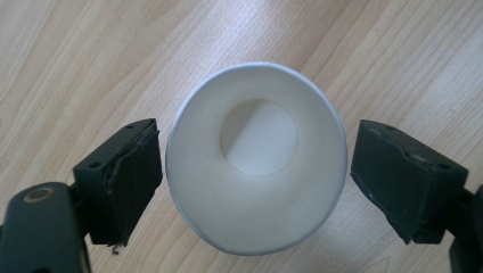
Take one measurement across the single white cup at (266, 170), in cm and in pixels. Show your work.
Physical size ≈ 6.5 cm
Edge pixels: (191, 95), (320, 224)
Apparent size = sqrt((320 - 191)^2 + (224 - 95)^2) = 182 px
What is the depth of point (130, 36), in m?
0.175
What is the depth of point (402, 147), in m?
0.076
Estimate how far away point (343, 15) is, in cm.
15.9
